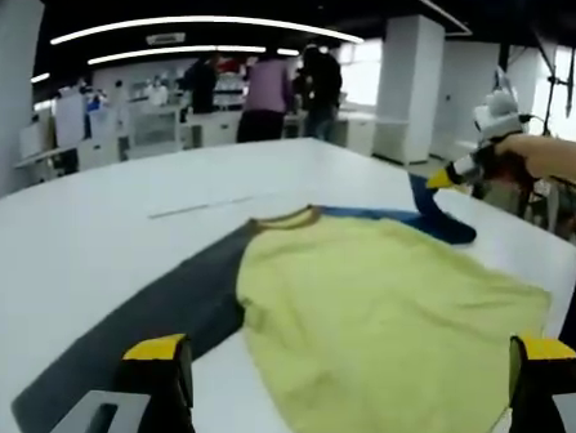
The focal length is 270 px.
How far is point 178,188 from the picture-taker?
0.630 m

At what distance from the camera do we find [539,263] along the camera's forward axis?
32.1 centimetres

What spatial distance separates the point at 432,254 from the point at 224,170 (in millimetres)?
583

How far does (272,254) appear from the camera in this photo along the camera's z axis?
36.9 centimetres

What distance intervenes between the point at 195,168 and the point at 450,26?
17.121 ft

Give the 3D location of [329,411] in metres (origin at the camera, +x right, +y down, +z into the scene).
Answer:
(0.023, 0.150, 0.170)

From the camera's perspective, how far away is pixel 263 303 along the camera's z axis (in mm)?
279

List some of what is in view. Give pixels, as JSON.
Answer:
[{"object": "white table", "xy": [80, 244]}]

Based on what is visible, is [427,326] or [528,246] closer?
[427,326]

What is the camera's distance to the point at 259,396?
0.189 metres

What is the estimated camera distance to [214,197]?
0.574 meters

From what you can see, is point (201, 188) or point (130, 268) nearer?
point (130, 268)

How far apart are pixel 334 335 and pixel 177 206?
16.52 inches

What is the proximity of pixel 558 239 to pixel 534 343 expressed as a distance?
2.010ft

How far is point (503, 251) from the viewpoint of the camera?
0.367 metres

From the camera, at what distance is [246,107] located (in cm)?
227.8

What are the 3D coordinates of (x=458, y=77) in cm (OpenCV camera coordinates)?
(302.6, -269.0, 393.2)

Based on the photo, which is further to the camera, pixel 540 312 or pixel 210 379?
pixel 540 312
